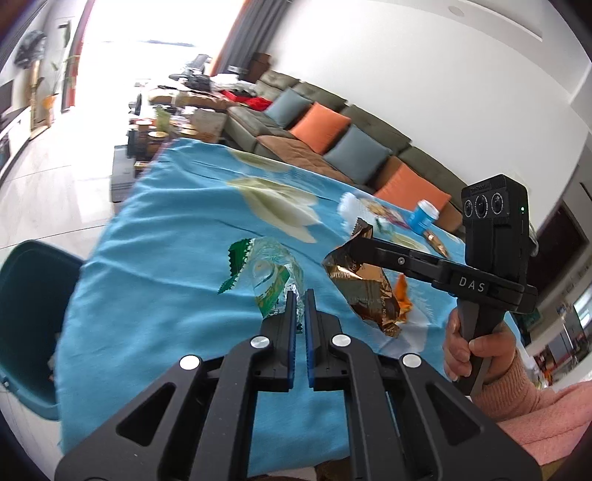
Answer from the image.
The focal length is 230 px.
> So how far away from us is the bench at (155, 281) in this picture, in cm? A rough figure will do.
Approximately 15 cm.
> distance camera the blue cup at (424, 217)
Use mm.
It's roughly 505 mm from the lens.
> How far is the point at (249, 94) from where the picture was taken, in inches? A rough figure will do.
90 in, roughly.
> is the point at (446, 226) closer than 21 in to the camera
no
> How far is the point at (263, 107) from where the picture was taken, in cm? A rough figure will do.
209 cm.
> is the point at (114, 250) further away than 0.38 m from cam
no
